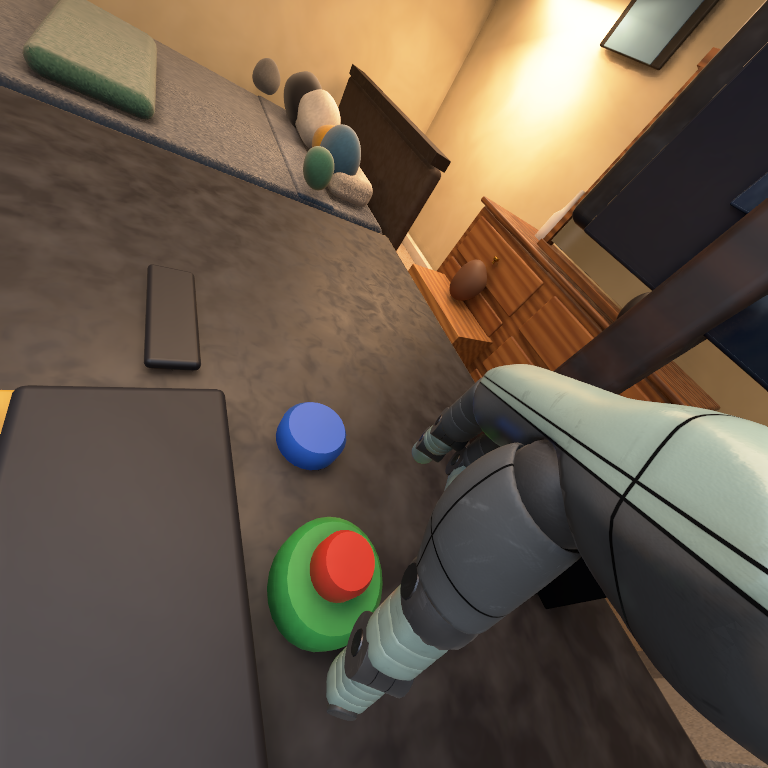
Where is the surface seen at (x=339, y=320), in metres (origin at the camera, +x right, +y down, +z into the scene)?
(-0.075, -0.107, 0.540)

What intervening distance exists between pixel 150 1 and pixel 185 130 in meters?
1.40

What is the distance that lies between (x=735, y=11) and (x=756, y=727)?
2.69 meters

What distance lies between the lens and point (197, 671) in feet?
0.62

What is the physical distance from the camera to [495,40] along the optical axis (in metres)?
2.46

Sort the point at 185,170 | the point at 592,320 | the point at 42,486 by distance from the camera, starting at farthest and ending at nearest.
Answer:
the point at 592,320
the point at 185,170
the point at 42,486

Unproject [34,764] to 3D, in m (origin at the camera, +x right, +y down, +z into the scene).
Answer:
(-0.159, 0.173, 0.146)

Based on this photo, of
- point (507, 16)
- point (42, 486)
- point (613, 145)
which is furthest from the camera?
point (507, 16)

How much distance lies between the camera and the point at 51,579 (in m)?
0.18

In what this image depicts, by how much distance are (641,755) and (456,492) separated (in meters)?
0.50

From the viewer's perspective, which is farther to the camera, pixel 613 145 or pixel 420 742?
pixel 613 145

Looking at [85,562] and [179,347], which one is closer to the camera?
[85,562]

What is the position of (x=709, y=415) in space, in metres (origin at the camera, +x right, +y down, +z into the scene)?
(0.064, 0.006, 0.063)

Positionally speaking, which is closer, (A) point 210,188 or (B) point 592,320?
(A) point 210,188

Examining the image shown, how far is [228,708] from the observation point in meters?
0.19

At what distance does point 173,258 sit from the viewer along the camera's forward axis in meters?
0.43

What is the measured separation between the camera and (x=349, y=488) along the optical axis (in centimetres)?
35.6

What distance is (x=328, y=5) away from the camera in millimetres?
2190

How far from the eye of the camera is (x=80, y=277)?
347mm

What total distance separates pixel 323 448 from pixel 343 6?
3.28m

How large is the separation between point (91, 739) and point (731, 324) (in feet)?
1.68

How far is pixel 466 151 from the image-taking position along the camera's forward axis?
264.7cm

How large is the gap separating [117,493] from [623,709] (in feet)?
1.83
